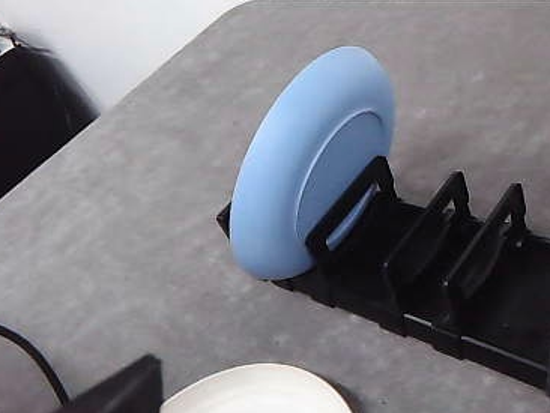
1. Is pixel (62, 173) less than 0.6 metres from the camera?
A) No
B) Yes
A)
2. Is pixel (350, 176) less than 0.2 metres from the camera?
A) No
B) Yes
A)
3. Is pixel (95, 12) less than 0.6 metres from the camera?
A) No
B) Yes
A)
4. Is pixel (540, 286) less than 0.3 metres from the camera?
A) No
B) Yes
A)
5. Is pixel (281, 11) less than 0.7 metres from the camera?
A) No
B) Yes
A)
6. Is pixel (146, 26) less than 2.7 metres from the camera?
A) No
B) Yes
B)
